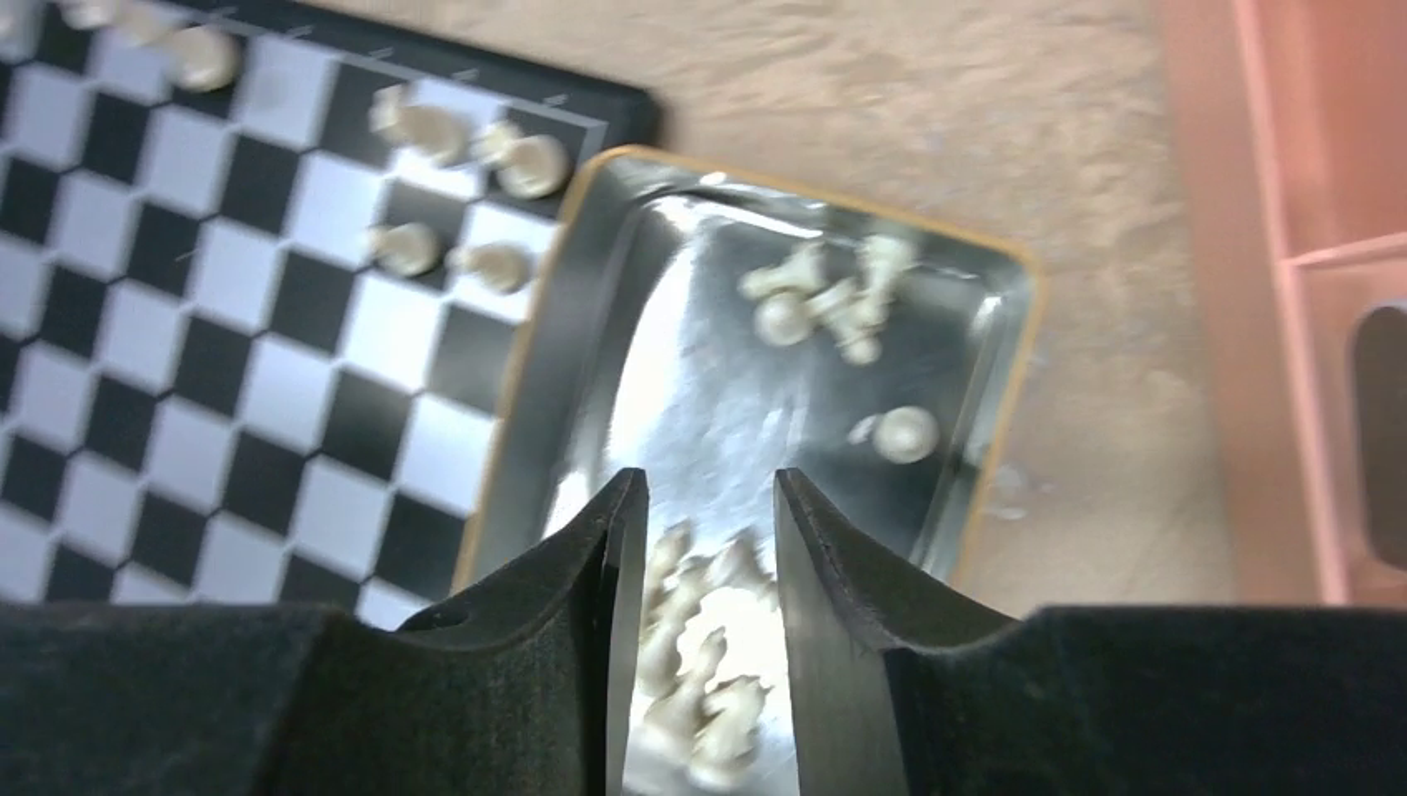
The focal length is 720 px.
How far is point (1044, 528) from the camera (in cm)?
20.8
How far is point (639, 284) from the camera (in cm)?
22.8
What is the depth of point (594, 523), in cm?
10.9
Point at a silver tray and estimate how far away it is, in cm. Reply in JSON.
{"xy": [647, 385], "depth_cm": 22.8}
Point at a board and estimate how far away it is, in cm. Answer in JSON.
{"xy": [251, 382], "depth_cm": 24.2}
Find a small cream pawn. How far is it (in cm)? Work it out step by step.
Location: (725, 742)
Edges: (704, 726), (755, 739)
Size in pixels = sqrt((755 - 704)^2 + (739 - 726)^2) = 53 px
Real size: about 1.6 cm
Distance = focal length * real size / size in pixels = 720 * 1.6 / 53 = 21.7 cm
